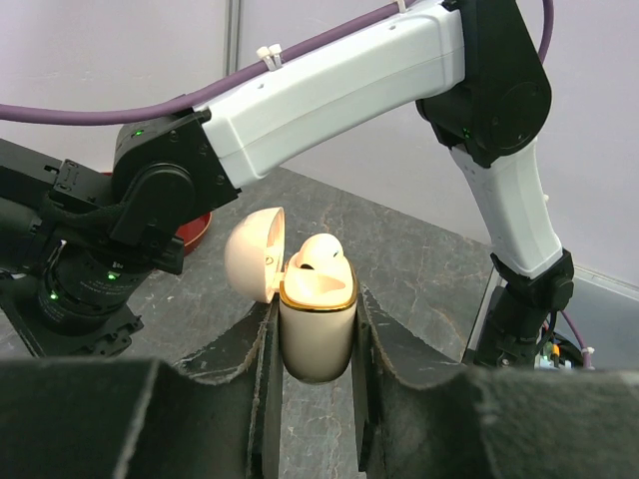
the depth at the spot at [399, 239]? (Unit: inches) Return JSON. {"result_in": 28.9}
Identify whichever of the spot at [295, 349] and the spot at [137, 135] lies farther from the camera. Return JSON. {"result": "spot at [137, 135]"}
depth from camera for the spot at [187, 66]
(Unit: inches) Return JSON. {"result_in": 33.5}
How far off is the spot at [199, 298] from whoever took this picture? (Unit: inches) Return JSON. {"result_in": 20.0}
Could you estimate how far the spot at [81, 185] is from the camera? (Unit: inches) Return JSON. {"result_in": 9.4}
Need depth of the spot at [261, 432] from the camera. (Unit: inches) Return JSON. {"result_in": 3.0}
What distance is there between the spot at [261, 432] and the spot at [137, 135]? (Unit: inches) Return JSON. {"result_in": 8.2}
